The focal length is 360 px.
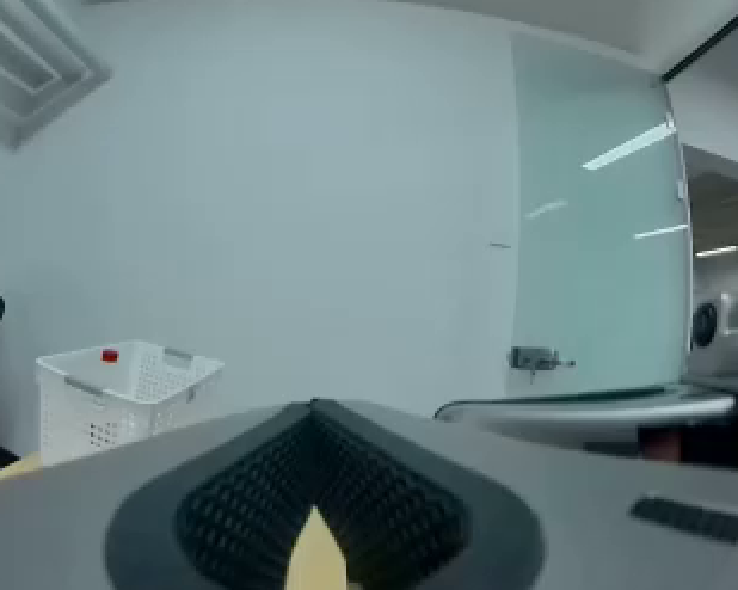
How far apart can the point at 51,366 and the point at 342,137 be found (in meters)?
1.27

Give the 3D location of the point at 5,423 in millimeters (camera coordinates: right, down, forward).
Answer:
(-1657, 717, 1188)

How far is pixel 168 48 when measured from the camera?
1283 mm

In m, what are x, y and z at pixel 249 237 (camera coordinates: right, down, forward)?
(-0.468, -0.218, 1.337)

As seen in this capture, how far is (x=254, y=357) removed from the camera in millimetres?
1338

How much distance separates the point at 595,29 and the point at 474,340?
80.56 inches

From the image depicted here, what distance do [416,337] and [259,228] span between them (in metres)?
0.75

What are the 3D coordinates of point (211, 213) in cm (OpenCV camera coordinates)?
(-63.3, -31.6, 131.9)

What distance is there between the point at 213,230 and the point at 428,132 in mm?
991

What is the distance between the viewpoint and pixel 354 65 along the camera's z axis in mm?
1381

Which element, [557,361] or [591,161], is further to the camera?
[591,161]

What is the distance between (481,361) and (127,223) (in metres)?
1.56

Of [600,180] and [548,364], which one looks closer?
[548,364]

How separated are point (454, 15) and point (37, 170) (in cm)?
224.0

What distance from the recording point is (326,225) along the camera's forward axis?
1369 mm

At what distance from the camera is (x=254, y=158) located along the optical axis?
1.34m

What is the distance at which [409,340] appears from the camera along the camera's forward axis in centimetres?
140.1

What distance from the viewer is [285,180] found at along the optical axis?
135.1cm

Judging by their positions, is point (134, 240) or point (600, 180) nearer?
point (134, 240)

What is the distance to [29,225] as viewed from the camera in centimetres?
121.1

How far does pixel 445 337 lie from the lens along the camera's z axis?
1.42 metres
